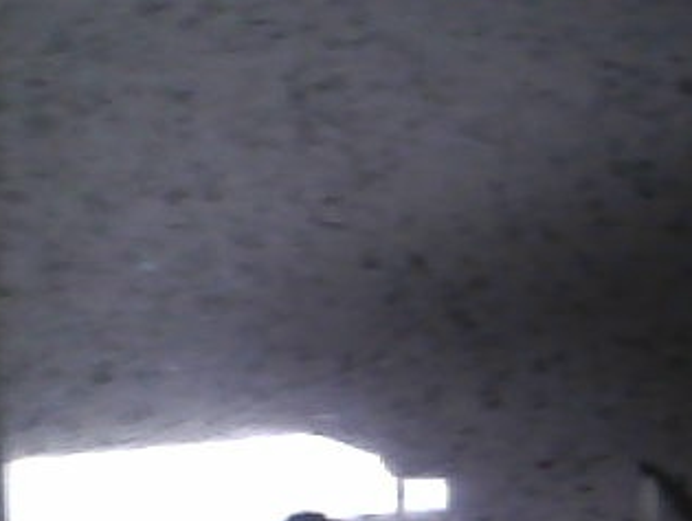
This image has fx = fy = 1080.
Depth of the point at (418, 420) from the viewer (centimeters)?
20.6 cm
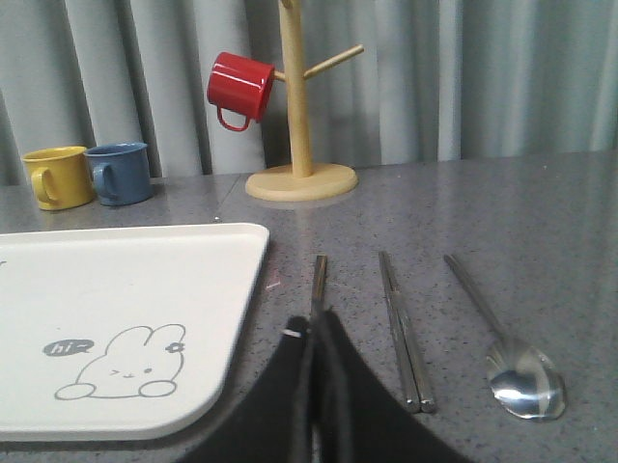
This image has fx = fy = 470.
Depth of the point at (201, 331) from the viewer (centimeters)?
31.2 cm
